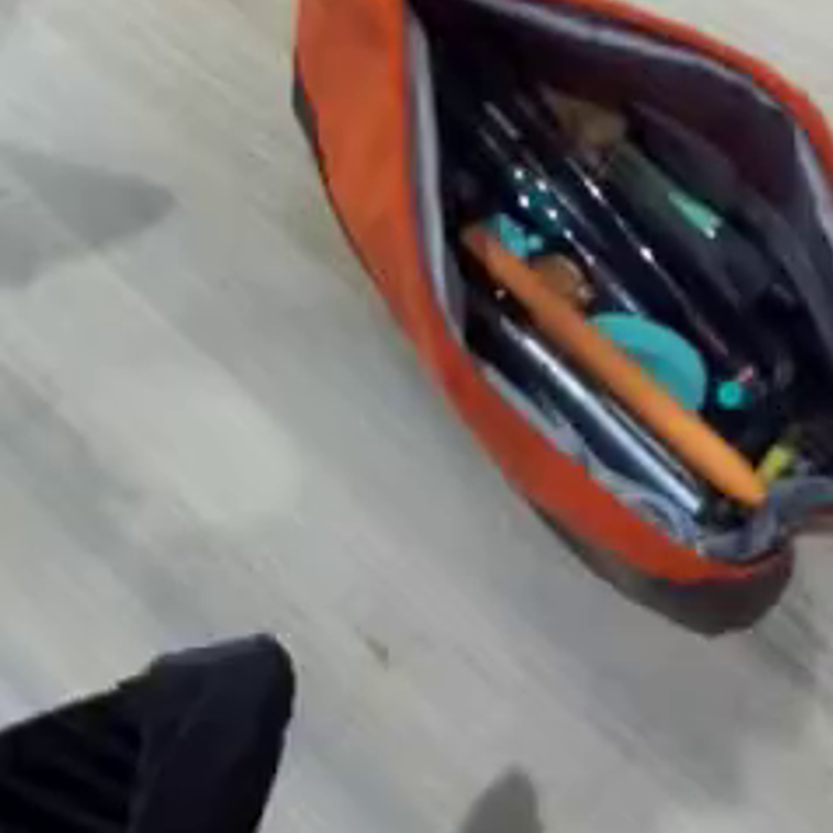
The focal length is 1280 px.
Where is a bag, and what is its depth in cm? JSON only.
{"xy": [722, 131], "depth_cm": 32.1}
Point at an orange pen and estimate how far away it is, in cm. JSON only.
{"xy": [677, 428], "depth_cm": 32.9}
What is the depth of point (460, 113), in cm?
36.0
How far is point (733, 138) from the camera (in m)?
0.32
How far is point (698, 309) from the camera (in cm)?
35.5
